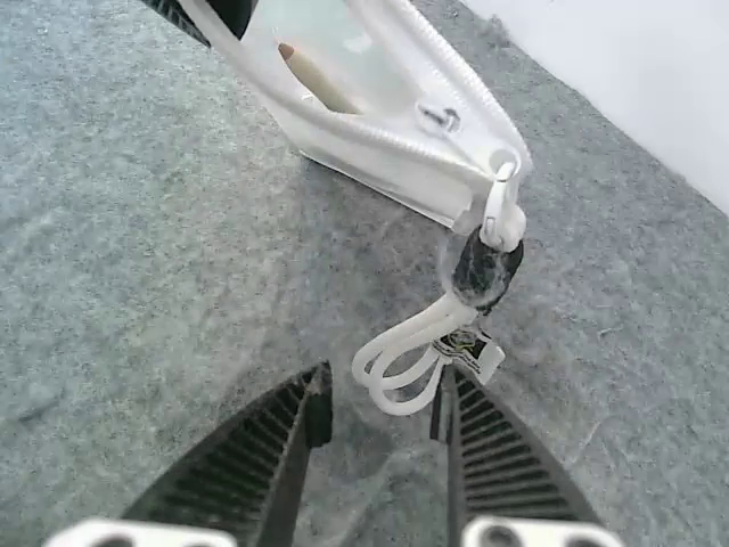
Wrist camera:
The surface at <108, 374> and the white wall at <639, 68>: which is further from the camera?
Comparing how far the surface at <108, 374> and the white wall at <639, 68> are from the camera, the farther is the white wall at <639, 68>.

What's the depth to the zipper slider at <501, 171>, in m?
The range from the camera to the zipper slider at <501, 171> is 0.129 m.

Say the depth of the surface at <134, 358>. Give it in m.
The picture puts the surface at <134, 358> at a depth of 0.241 m.

How far is the zipper slider at <501, 171> located from the white wall at <639, 68>, in m?
A straight line from the zipper slider at <501, 171> to the white wall at <639, 68> would be 0.341 m long.

Looking at this photo, what's the depth of the surface at <60, 237>, in m?
The depth of the surface at <60, 237> is 0.269 m.

How far is the surface at <701, 290> to the surface at <108, 374>, in m?
The distance separating the surface at <701, 290> and the surface at <108, 374> is roughly 0.348 m.

How far do you reckon the surface at <134, 358> is from the surface at <109, 114>, in m?
Going straight from the surface at <134, 358> to the surface at <109, 114> covers 0.172 m.

Is it the surface at <701, 290> or the surface at <676, 181> that's farther from the camera?
Between the surface at <676, 181> and the surface at <701, 290>, the one that lies farther from the camera is the surface at <676, 181>.

